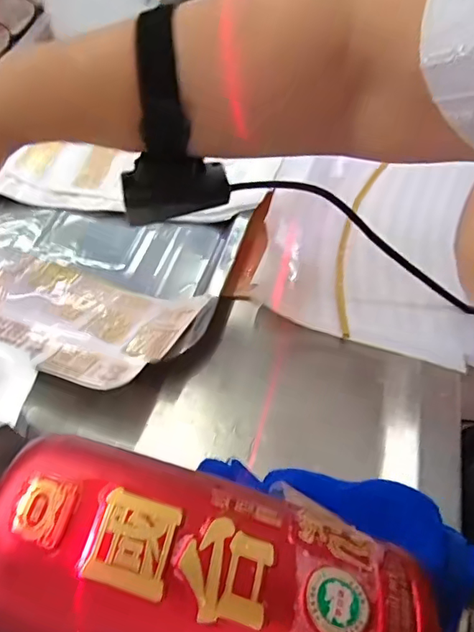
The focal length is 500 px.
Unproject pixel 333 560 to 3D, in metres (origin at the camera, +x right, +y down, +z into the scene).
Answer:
(0.034, 0.087, 0.176)

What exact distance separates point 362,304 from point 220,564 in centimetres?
25.0

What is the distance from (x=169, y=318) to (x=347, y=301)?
0.130 m

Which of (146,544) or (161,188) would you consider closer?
(146,544)

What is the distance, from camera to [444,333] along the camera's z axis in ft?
1.190

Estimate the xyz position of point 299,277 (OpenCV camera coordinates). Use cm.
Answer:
(4.6, -2.8, 39.7)

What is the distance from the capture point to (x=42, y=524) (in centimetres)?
15.3

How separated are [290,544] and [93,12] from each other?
611 mm

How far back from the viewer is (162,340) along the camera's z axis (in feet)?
1.126

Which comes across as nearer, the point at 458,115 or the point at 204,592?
the point at 204,592

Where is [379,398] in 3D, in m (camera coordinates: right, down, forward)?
(0.094, 0.056, 0.345)

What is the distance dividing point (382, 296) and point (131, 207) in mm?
188

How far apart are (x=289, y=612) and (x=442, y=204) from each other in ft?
1.043

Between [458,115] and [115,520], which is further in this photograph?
[458,115]

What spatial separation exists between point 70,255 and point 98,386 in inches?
6.67

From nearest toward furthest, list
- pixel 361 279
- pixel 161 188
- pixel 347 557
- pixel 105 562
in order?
pixel 105 562, pixel 347 557, pixel 161 188, pixel 361 279

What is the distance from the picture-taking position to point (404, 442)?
33.4 cm

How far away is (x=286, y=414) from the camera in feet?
1.102

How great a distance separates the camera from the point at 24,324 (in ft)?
1.169

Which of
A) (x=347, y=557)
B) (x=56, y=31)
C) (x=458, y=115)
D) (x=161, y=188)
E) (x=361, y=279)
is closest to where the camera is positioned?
(x=347, y=557)

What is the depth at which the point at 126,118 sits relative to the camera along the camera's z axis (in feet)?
0.959

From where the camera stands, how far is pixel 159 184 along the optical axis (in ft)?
1.054

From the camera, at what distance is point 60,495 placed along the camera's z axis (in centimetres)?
16.1
